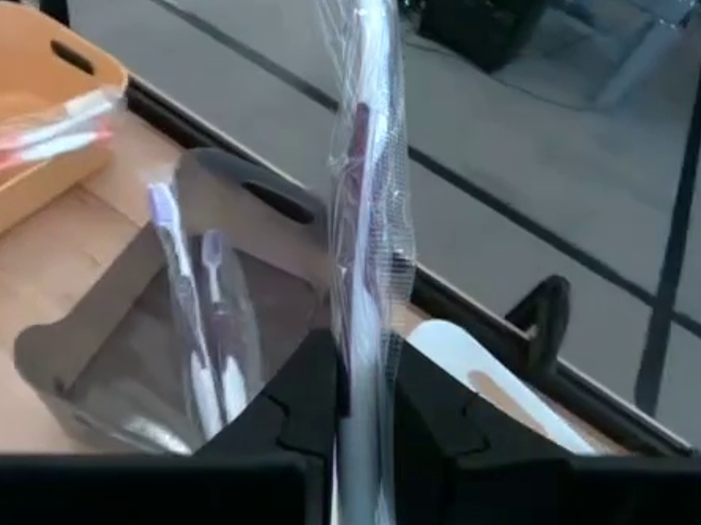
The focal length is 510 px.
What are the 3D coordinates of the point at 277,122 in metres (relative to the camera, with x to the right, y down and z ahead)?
(-0.283, -0.534, 1.936)

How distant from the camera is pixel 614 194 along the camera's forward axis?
231.3 centimetres

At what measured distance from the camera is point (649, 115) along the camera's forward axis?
2917 mm

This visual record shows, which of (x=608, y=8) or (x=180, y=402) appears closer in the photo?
(x=180, y=402)

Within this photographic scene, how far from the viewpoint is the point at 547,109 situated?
2622 mm

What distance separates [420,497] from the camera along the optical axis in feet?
0.23

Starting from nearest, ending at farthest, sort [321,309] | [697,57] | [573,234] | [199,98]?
[321,309], [199,98], [573,234], [697,57]

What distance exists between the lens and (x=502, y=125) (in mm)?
2401

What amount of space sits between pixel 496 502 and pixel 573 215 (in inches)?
89.22

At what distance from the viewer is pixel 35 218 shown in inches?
14.22

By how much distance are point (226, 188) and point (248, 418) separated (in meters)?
0.32

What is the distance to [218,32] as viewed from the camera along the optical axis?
2.20 meters

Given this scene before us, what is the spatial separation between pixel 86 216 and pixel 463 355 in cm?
29.2

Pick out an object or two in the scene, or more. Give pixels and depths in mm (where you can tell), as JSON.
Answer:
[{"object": "clear-wrapped toothbrush", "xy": [356, 136]}, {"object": "brown tray", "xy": [117, 374], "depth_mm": 313}]

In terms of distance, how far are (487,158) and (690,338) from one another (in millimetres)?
979

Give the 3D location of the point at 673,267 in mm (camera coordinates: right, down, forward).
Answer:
(1249, 19, 2105)

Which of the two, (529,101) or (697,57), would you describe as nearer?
(529,101)

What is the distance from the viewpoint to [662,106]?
9.960 ft
